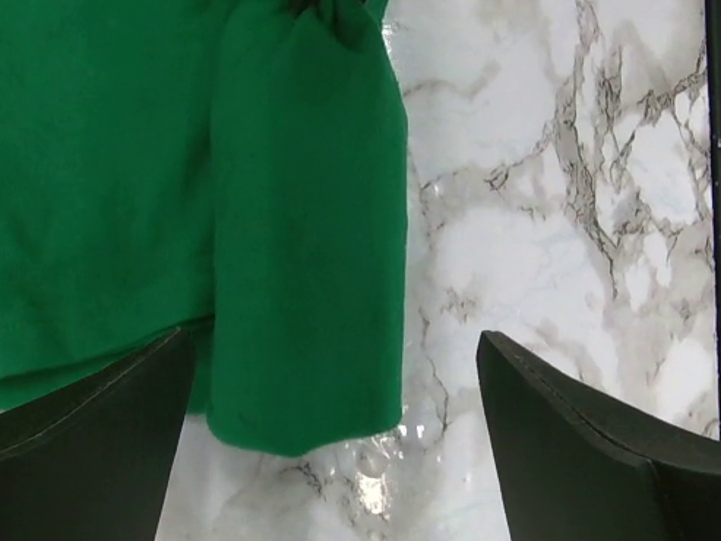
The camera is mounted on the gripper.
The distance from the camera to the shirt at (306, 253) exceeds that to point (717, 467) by 10.3 cm.
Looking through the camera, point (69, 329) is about 19.2 cm away.
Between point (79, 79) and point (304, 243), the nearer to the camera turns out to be point (304, 243).
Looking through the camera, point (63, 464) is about 8.5 cm away.
